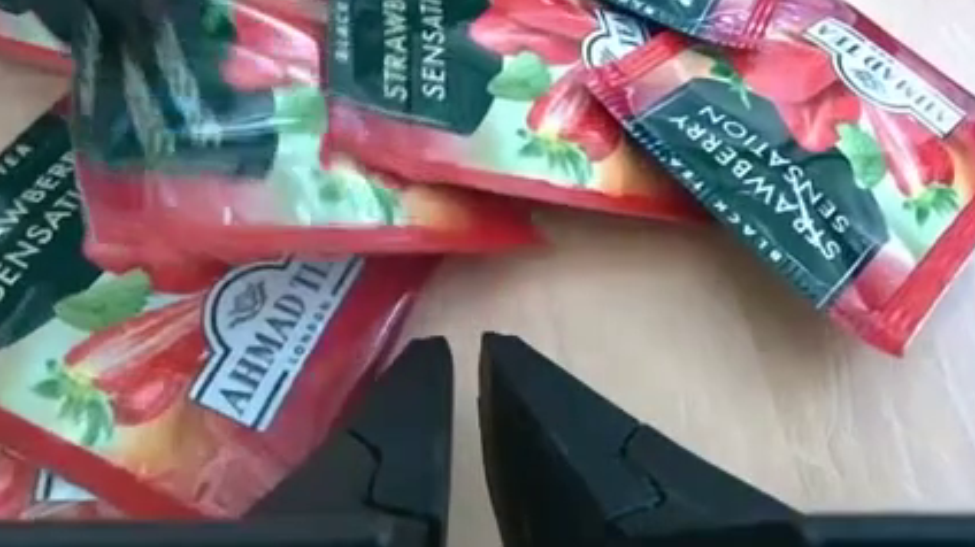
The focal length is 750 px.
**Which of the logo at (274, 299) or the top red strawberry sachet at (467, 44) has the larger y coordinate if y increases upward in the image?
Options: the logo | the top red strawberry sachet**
the top red strawberry sachet

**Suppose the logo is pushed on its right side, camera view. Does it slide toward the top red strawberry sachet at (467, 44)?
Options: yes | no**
no

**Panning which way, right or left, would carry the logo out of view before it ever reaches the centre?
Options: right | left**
right

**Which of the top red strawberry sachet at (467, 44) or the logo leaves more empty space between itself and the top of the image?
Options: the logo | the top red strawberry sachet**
the logo

